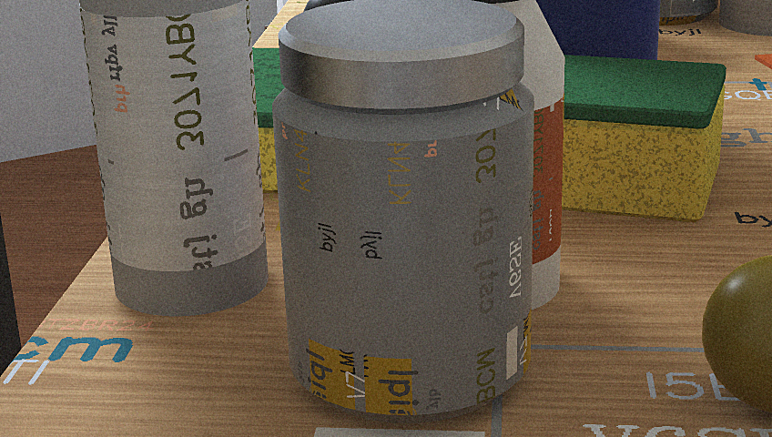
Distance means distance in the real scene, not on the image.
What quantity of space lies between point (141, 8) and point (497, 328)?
0.132 m

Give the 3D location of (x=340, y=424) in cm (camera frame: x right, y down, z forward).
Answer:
(-1.2, 5.3, 32.3)

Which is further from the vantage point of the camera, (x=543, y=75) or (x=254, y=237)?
(x=254, y=237)

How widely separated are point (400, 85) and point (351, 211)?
0.107 ft

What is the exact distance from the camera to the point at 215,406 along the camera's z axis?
13.14 inches

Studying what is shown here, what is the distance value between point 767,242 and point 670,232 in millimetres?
32

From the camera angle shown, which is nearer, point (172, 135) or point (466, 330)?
point (466, 330)

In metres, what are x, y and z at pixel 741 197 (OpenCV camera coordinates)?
(0.129, -0.008, 0.460)

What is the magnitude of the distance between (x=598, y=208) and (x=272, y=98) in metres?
0.130

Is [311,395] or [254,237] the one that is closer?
[311,395]

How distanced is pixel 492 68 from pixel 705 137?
15.7 centimetres

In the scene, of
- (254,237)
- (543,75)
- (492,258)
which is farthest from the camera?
(254,237)

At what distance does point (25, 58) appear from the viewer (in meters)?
3.276

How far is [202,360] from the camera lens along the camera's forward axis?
14.09 inches

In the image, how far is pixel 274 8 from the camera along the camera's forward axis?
3.572 meters

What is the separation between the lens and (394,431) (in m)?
0.320

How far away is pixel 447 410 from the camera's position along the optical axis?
316 millimetres

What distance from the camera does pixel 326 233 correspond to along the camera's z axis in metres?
0.304

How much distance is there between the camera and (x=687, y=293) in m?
0.388

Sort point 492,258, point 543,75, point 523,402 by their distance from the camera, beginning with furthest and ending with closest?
point 543,75, point 523,402, point 492,258

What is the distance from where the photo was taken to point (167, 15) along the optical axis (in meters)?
0.349

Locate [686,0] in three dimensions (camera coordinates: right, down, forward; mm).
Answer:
(164, -119, 690)

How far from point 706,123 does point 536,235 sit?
0.294 ft
